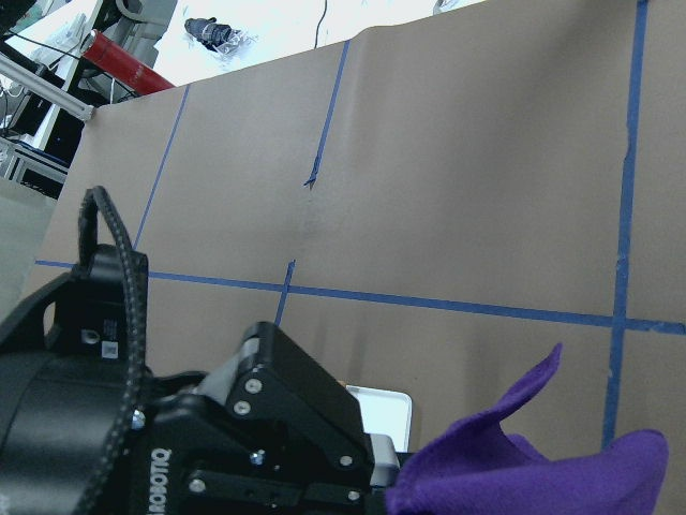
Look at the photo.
viewer distance to point (402, 494) ... 0.20 m.
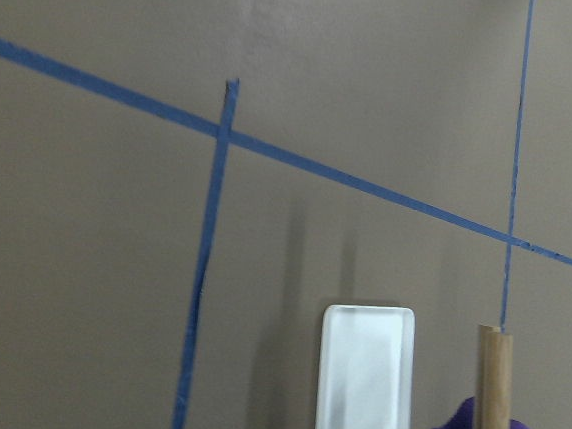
viewer distance to point (110, 358) ... 0.28 m.
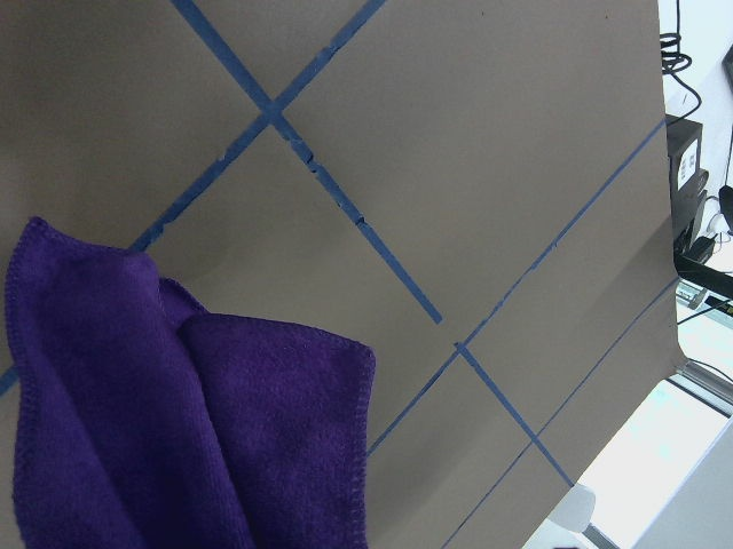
viewer distance to point (349, 173) ... 0.42 m.
